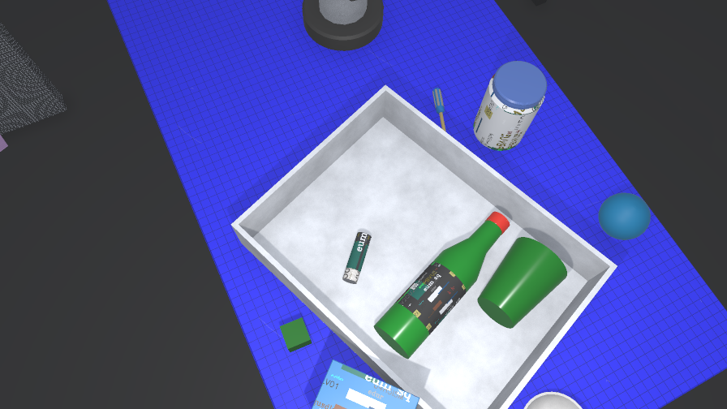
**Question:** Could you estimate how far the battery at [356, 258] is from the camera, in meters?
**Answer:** 0.753

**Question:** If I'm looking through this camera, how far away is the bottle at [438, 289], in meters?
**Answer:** 0.699

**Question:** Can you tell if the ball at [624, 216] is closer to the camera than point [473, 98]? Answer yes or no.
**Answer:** Yes.

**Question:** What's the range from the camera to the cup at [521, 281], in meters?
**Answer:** 0.692

